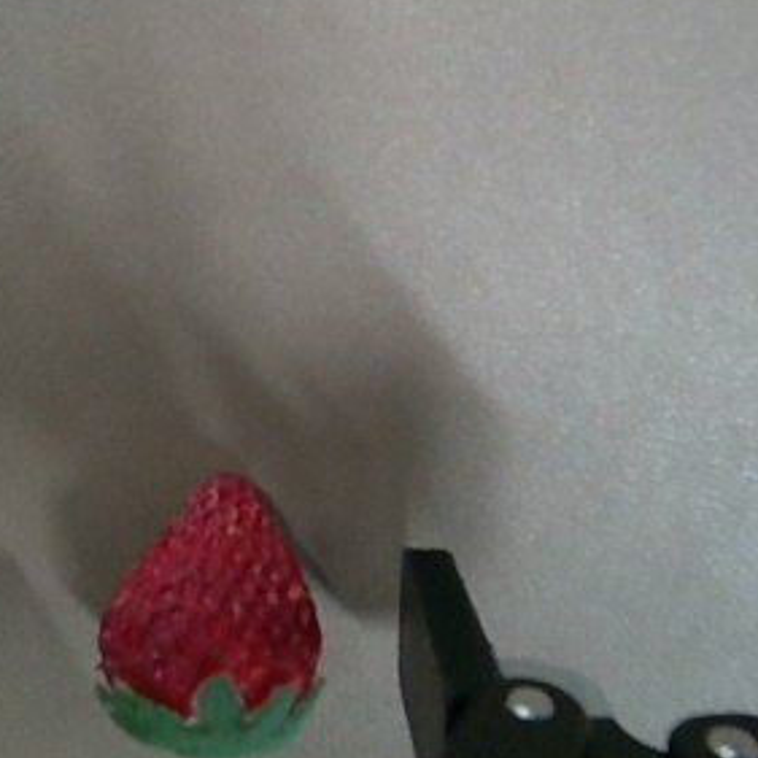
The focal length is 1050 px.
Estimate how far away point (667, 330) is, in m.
0.147
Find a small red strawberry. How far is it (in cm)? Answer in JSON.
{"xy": [214, 643], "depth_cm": 13.2}
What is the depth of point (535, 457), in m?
0.151
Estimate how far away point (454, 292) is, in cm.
14.8
